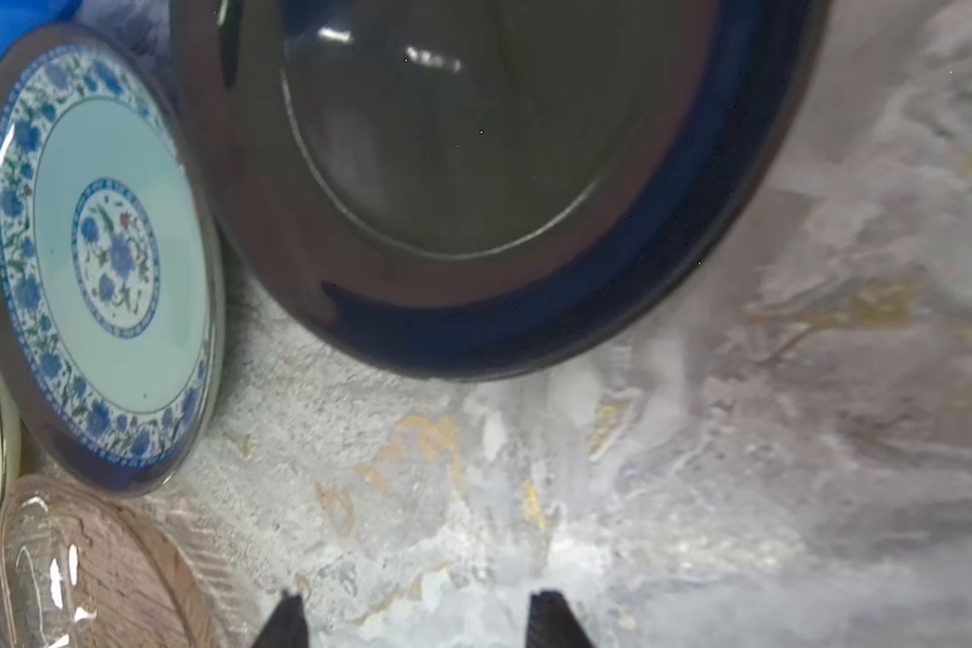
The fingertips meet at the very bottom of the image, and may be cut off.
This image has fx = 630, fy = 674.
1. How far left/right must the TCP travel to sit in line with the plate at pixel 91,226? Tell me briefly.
Roughly 4.6 inches left.
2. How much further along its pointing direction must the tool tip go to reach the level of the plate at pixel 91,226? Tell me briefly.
Approx. 6.1 inches.
